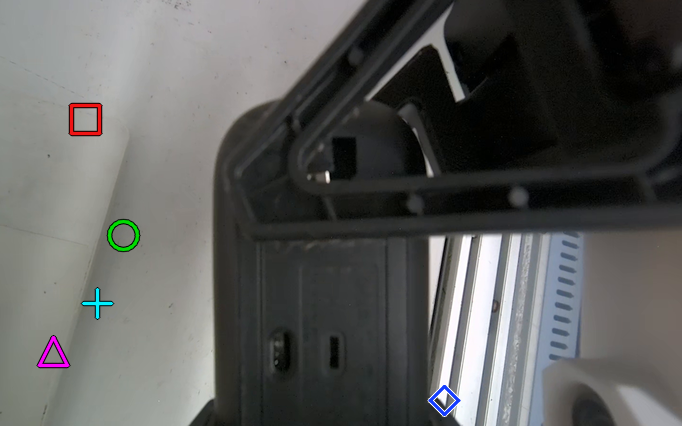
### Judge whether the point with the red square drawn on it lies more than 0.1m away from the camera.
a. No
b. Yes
b.

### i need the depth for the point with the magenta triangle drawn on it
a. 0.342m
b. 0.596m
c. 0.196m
c.

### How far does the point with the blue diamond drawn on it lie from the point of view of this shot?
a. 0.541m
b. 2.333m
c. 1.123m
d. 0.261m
d.

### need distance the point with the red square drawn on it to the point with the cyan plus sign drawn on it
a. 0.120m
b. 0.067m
a.

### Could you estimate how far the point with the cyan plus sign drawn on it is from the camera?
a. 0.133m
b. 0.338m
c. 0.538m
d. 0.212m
d.

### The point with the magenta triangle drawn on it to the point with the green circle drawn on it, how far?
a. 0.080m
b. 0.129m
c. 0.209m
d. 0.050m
a.

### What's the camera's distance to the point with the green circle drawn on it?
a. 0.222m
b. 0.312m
a.

